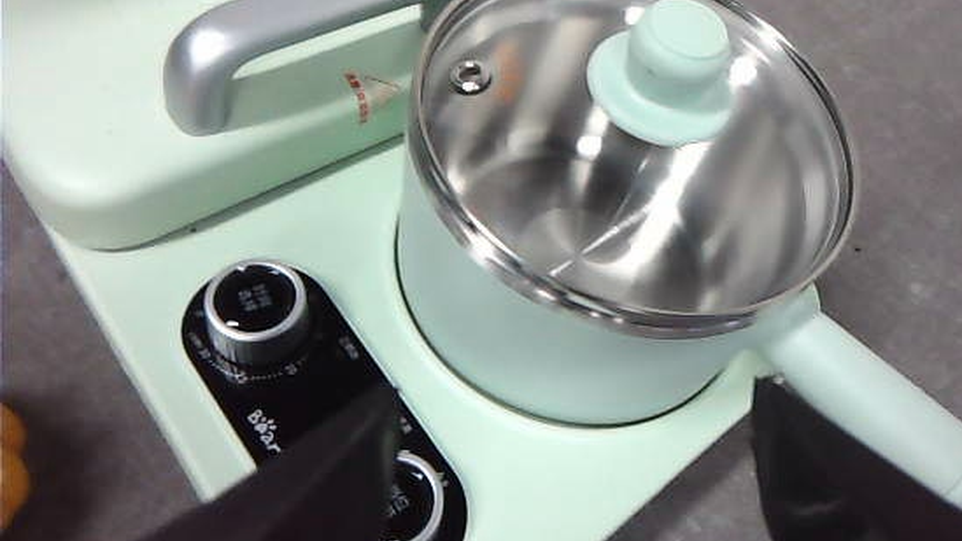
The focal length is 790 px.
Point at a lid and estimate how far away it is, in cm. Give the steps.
Pixel: (671, 111)
Opposite edges: (420, 73), (848, 222)
Apparent size = √((848 − 420)² + (222 − 73)²) = 453 px
True size ≈ 15.2 cm
Depth = focal length × true size ÷ apparent size = 790 × 15.2 ÷ 453 = 26.5 cm
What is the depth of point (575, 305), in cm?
22.9
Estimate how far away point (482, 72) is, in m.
0.284
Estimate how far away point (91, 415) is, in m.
0.312
